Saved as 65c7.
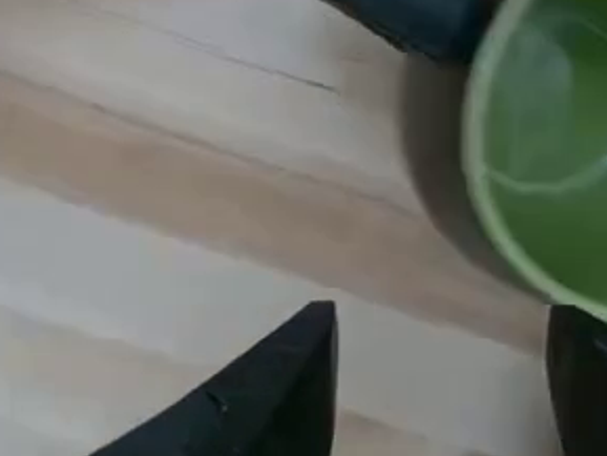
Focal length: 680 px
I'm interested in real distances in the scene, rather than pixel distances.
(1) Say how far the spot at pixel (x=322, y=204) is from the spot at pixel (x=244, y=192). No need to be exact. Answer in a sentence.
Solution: From the spot at pixel (x=322, y=204) to the spot at pixel (x=244, y=192) it is 3 centimeters.
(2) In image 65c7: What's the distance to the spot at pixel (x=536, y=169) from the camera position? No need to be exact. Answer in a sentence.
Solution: The distance between the lens and the spot at pixel (x=536, y=169) is 23 centimeters.
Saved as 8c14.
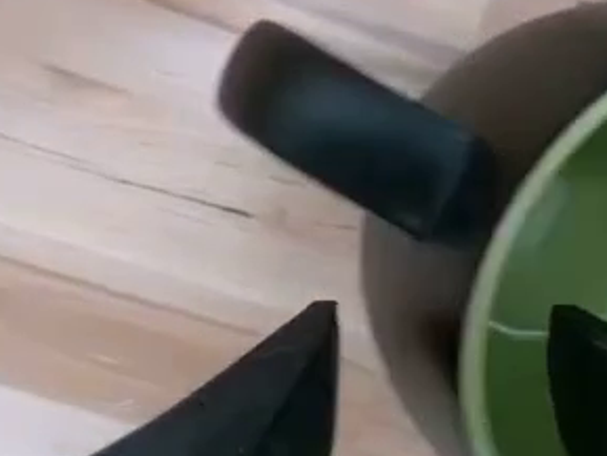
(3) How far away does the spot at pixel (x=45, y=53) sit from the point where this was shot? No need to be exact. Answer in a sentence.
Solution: The depth at the spot at pixel (x=45, y=53) is 18 centimeters.
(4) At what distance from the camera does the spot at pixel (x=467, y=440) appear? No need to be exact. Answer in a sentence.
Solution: The depth at the spot at pixel (x=467, y=440) is 9 centimeters.
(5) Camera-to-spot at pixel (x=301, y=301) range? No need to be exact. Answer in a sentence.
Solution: The estimated depth of the spot at pixel (x=301, y=301) from the camera is 19 centimeters.
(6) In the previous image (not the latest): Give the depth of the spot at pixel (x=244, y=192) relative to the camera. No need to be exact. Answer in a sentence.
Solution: The depth of the spot at pixel (x=244, y=192) is 24 centimeters.
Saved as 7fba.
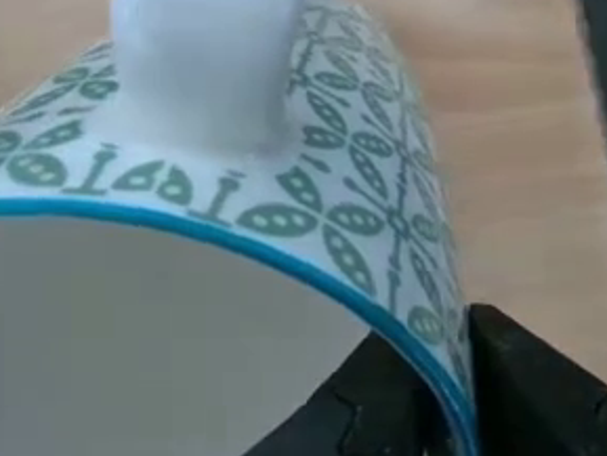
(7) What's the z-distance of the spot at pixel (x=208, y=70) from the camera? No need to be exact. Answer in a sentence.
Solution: The range from the camera to the spot at pixel (x=208, y=70) is 8 centimeters.
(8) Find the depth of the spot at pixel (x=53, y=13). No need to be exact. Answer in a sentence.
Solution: Looking through the camera, the spot at pixel (x=53, y=13) is about 18 centimeters away.
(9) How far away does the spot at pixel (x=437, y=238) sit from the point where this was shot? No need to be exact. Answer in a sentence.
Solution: Along the camera's viewing axis, the spot at pixel (x=437, y=238) is 10 centimeters out.
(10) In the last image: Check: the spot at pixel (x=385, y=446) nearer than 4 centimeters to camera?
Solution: Nope
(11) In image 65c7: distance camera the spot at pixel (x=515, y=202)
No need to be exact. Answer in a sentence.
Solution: From where the picture was taken, the spot at pixel (x=515, y=202) is about 23 centimeters away.
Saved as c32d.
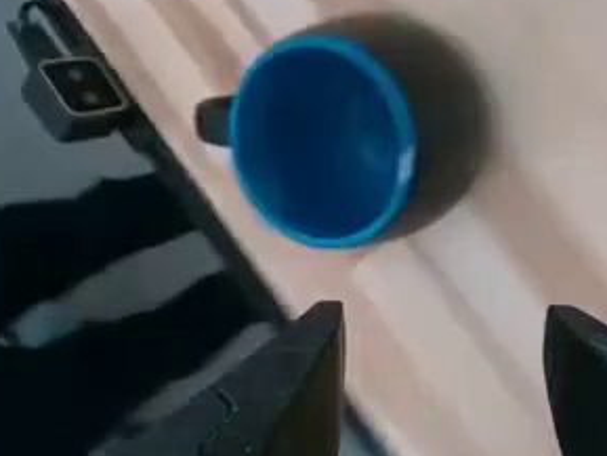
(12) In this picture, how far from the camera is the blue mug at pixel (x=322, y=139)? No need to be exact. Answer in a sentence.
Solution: From where the picture was taken, the blue mug at pixel (x=322, y=139) is about 34 centimeters away.
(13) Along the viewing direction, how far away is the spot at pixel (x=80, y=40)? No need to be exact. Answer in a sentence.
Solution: The spot at pixel (x=80, y=40) appears at a camera distance of 47 centimeters.
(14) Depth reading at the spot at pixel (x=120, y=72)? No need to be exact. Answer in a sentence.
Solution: The camera sees the spot at pixel (x=120, y=72) at a depth of 45 centimeters.
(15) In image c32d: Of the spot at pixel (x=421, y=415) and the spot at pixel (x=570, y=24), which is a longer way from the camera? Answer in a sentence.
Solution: Of the spot at pixel (x=421, y=415) and the spot at pixel (x=570, y=24), the one farther from the camera is the spot at pixel (x=421, y=415).
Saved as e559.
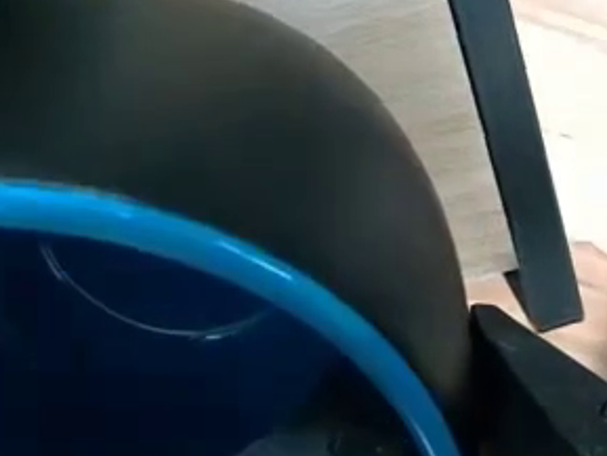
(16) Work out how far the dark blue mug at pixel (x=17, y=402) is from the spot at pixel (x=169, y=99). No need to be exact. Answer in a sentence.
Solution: Measured in 3D, the distance from the dark blue mug at pixel (x=17, y=402) to the spot at pixel (x=169, y=99) is 9 centimeters.
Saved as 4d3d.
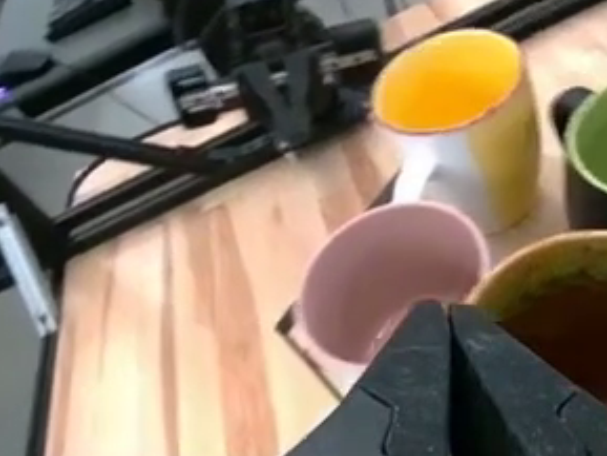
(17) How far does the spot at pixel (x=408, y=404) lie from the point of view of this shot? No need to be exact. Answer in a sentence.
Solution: The spot at pixel (x=408, y=404) sits 7 centimeters from the camera.
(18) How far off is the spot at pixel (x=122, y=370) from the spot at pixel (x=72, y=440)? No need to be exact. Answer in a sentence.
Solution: The real-world distance between the spot at pixel (x=72, y=440) and the spot at pixel (x=122, y=370) is approximately 8 centimeters.
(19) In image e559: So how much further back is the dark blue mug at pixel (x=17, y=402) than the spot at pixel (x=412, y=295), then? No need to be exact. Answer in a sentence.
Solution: Relative to the spot at pixel (x=412, y=295), the dark blue mug at pixel (x=17, y=402) is further back by 6 centimeters.
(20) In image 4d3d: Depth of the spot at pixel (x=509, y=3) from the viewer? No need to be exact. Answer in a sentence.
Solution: The spot at pixel (x=509, y=3) sits 82 centimeters from the camera.
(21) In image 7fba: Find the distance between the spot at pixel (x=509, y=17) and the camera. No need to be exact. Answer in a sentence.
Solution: The camera is separated from the spot at pixel (x=509, y=17) by 16 centimeters.
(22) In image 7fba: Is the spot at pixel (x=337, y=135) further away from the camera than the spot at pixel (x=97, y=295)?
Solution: Nope
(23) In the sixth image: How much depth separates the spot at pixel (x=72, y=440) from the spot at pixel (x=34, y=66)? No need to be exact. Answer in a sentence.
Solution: Compared with the spot at pixel (x=72, y=440), the spot at pixel (x=34, y=66) is farther from the lens by 55 centimeters.
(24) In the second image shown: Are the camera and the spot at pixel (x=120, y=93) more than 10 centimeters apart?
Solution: Yep
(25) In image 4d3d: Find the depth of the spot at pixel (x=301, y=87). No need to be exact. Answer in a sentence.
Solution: The depth at the spot at pixel (x=301, y=87) is 59 centimeters.
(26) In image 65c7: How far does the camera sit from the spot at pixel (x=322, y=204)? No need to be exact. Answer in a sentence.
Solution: The camera is separated from the spot at pixel (x=322, y=204) by 24 centimeters.
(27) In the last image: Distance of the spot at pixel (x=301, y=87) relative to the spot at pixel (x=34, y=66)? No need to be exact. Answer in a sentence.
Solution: Measured in 3D, the distance from the spot at pixel (x=34, y=66) to the spot at pixel (x=301, y=87) is 82 centimeters.
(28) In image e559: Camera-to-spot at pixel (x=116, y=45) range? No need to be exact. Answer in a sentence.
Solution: The spot at pixel (x=116, y=45) lies at roughly 8 centimeters from the camera.
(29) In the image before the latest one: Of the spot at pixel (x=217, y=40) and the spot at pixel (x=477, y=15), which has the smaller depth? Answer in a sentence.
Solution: Of the spot at pixel (x=217, y=40) and the spot at pixel (x=477, y=15), the lower depth value goes to the spot at pixel (x=217, y=40).
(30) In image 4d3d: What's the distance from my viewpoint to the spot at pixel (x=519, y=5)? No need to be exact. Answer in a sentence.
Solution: From where the picture was taken, the spot at pixel (x=519, y=5) is about 81 centimeters away.
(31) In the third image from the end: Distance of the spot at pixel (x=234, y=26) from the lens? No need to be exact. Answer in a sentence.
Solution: From the lens, the spot at pixel (x=234, y=26) is about 39 centimeters away.
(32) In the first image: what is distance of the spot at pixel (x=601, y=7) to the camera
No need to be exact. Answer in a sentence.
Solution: The z-distance from the camera to the spot at pixel (x=601, y=7) is 21 centimeters.
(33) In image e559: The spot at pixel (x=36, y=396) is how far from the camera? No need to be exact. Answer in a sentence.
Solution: From the look of it, the spot at pixel (x=36, y=396) is 14 centimeters from the camera.
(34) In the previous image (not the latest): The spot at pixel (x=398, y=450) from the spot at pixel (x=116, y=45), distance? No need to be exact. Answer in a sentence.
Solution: Going straight from the spot at pixel (x=398, y=450) to the spot at pixel (x=116, y=45) covers 6 centimeters.
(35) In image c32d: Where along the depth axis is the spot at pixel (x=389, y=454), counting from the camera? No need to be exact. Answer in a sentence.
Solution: Along the camera's viewing axis, the spot at pixel (x=389, y=454) is 39 centimeters out.
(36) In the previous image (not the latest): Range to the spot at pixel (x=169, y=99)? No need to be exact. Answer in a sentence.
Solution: The depth at the spot at pixel (x=169, y=99) is 8 centimeters.
